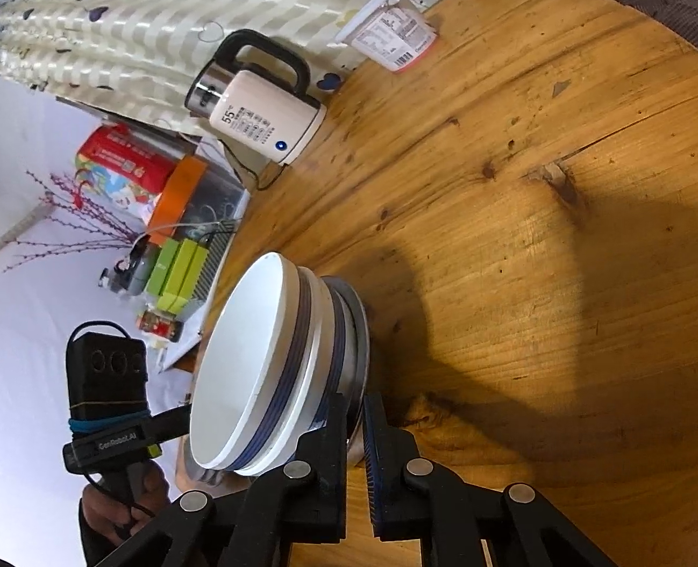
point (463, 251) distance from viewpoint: 16.5 centimeters.
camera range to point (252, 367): 17.4 centimeters.
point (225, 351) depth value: 18.6 centimeters.
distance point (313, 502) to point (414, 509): 2.4 centimeters.
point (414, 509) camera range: 6.2 centimeters.
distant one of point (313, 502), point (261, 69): Point (261, 69).
